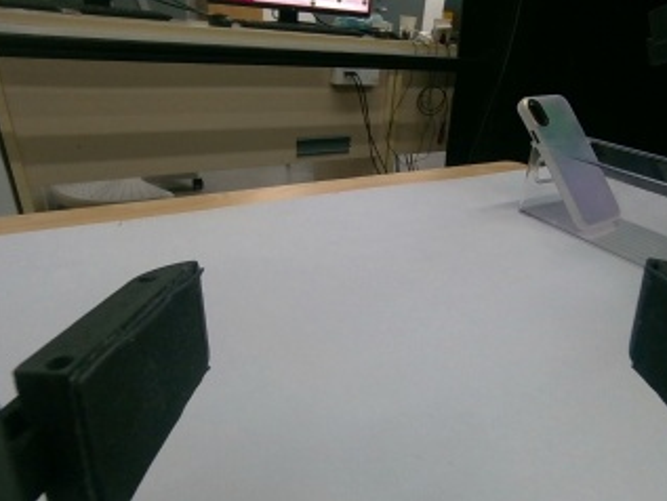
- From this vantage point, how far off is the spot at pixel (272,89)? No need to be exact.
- It's roughly 1.43 m from the lens.
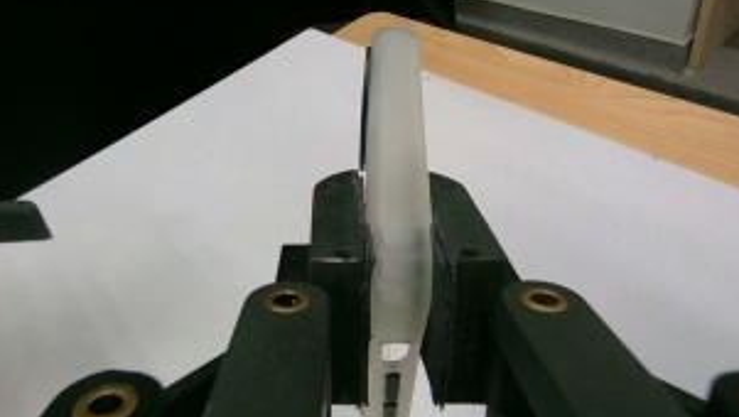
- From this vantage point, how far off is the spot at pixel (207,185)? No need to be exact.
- It's roughly 0.45 m from the lens.
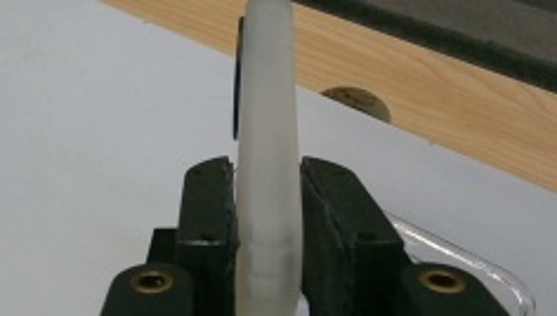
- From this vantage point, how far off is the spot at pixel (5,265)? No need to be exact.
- It's roughly 0.23 m from the lens.
